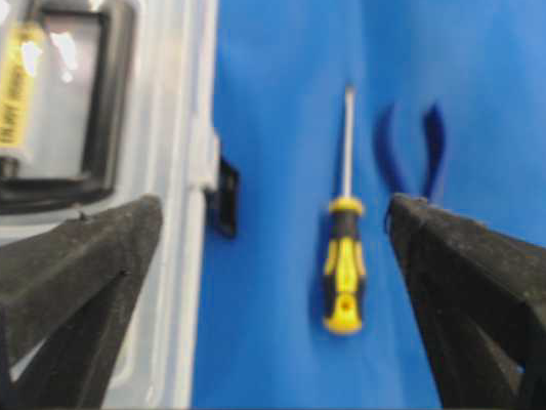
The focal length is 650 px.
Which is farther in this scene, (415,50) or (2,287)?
(415,50)

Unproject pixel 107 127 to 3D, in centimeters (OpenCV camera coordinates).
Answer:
(-8.5, -4.0, 33.2)

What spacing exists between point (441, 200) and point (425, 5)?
18.0 centimetres

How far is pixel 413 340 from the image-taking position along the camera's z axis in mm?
444

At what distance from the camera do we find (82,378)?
0.127m

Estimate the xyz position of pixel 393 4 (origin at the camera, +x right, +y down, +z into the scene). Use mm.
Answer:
(103, -170, 551)

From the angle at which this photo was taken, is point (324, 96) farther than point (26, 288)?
Yes

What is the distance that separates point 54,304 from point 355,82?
44.2 centimetres

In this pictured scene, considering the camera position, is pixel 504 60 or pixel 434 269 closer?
pixel 434 269

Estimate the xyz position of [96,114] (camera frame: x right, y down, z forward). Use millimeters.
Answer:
(-91, -47, 336)

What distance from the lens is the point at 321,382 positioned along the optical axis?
43.0 cm

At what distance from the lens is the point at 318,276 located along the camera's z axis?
458 millimetres

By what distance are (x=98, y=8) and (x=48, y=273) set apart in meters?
0.296

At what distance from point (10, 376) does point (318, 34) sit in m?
0.479

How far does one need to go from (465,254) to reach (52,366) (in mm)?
82

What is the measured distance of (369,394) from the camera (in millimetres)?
429

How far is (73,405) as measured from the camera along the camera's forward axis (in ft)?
0.402

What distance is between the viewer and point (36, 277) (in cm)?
10.5

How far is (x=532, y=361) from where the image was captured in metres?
0.090

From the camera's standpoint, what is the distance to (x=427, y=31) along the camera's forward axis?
0.541 metres

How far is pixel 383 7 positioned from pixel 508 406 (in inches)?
18.81
